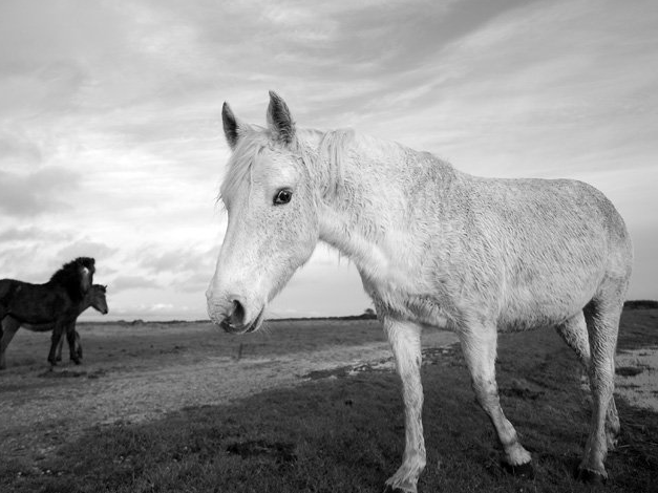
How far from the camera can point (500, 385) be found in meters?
11.0

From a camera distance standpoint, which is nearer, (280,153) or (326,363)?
(280,153)

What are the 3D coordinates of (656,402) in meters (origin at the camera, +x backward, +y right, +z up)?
(-10.19, 7.40, -3.54)

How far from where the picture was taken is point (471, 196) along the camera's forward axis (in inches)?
182

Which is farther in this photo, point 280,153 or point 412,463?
point 412,463

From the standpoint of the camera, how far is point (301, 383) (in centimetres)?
1122

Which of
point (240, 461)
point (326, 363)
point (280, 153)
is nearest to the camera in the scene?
point (280, 153)

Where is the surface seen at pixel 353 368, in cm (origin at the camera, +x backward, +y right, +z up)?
(-1395, 74, -407)

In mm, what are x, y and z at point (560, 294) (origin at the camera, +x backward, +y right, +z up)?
(-4924, 2594, -532)

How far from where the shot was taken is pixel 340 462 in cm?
514

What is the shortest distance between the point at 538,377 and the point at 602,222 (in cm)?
879

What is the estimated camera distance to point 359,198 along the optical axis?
3.88 metres

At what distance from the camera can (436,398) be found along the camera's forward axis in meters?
8.71

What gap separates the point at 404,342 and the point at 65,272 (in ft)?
57.3

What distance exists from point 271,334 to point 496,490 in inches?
1123

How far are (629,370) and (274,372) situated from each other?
11.9 meters

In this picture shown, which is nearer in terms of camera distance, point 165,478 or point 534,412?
point 165,478

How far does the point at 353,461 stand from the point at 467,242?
306 centimetres

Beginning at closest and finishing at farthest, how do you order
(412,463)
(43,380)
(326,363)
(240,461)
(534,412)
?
(412,463) → (240,461) → (534,412) → (43,380) → (326,363)

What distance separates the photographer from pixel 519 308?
4.55 meters

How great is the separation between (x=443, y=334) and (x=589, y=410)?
26.1 metres

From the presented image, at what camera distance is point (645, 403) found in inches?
395

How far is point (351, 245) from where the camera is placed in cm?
386
